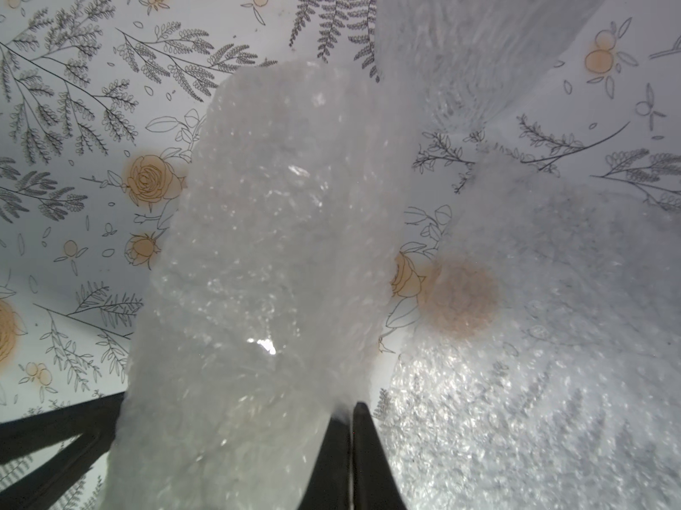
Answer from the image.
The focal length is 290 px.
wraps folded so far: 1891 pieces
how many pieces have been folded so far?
1891 pieces
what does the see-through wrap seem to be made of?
it seems to be made of clear, thin plastic.
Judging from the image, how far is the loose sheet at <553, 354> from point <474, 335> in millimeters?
39 millimetres
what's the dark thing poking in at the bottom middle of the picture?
a black gripper finger
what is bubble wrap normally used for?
protecting fragile things in packaging
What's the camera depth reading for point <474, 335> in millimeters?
148 millimetres
